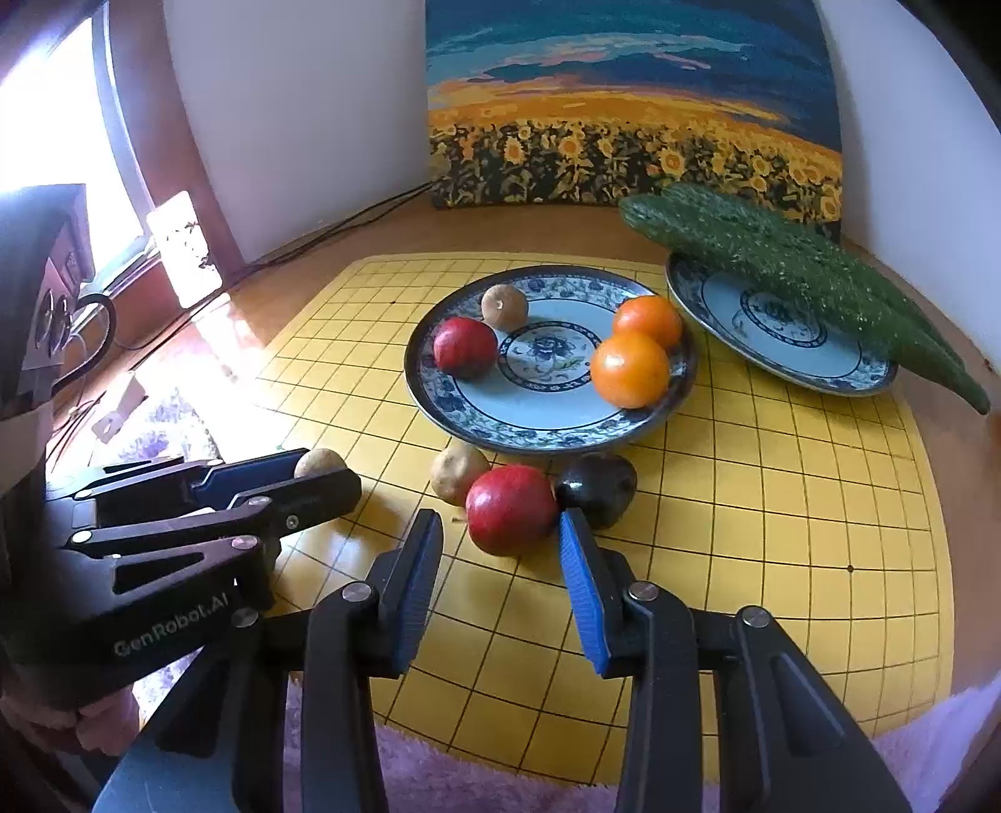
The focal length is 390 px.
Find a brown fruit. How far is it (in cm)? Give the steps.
Pixel: (457, 473)
Endpoints: (438, 498), (474, 446)
Size in pixels = sqrt((474 - 438)**2 + (498 - 446)**2) = 63 px
Real size ~ 2.4 cm
Distance from the camera = focal length * real size / size in pixels = 390 * 2.4 / 63 = 14.9 cm
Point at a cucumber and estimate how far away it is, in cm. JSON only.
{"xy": [801, 263], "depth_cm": 16.0}
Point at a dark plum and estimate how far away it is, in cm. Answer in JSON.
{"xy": [598, 488], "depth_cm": 12.2}
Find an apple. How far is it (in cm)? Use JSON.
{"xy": [510, 510], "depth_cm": 11.4}
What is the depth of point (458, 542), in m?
0.140
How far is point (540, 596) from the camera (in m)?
0.123
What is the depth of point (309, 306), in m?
0.288
